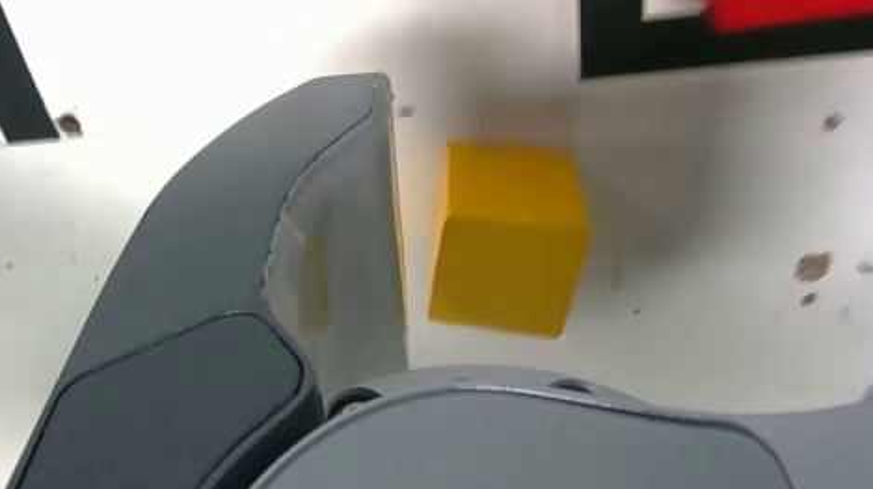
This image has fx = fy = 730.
Input: need width of the yellow cube seen at (512, 225)
Output: 39mm
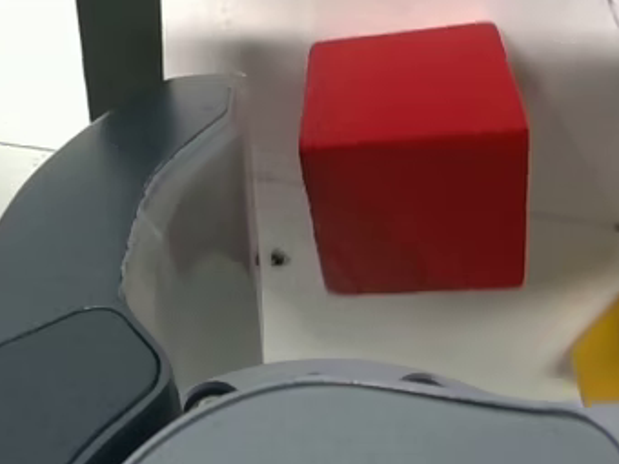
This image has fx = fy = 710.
Input: need width of the red cube seen at (414, 131)
Output: 39mm
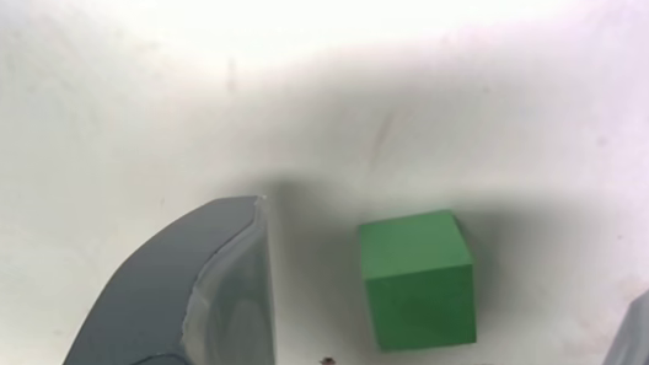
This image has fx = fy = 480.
Input: need width of the green cube seen at (417, 263)
Output: 38mm
